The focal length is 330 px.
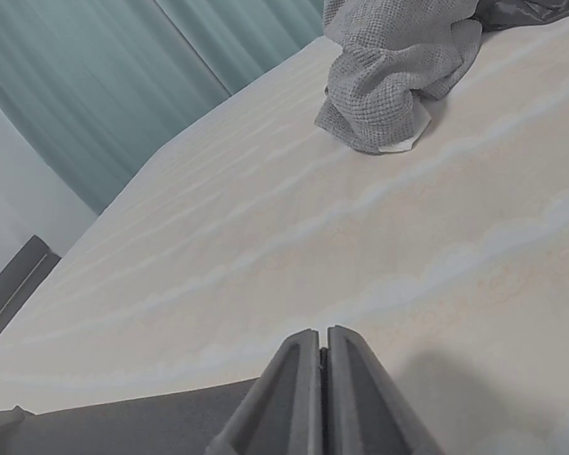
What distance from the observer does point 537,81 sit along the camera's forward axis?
15.5cm

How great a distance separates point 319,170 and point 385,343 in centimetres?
16.8

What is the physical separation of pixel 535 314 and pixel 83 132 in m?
2.429

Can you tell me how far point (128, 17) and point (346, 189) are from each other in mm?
1744

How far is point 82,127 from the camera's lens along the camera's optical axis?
192.1cm

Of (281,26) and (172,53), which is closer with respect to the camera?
(281,26)

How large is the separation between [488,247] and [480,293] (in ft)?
0.070

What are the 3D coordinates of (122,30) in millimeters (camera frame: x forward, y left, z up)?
(1415, 872, 982)

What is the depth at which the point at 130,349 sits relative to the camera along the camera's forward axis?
10.14 inches

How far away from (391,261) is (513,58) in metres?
0.188

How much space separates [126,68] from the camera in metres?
1.569

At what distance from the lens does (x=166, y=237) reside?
39.7 cm

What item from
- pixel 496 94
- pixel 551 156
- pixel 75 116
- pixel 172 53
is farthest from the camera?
pixel 75 116

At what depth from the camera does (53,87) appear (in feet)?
5.713

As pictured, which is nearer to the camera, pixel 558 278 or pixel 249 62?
pixel 558 278

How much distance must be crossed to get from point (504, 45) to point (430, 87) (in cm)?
8.8

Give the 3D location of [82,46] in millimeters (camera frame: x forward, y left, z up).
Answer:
(1513, 1178, 964)

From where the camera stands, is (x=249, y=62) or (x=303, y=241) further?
(x=249, y=62)

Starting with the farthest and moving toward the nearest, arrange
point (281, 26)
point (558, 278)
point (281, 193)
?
point (281, 26) → point (281, 193) → point (558, 278)

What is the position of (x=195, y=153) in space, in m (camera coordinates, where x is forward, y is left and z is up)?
(0.702, 0.198, 0.160)

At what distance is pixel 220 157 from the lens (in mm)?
522

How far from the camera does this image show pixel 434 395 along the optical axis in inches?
3.89

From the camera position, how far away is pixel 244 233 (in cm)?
27.1
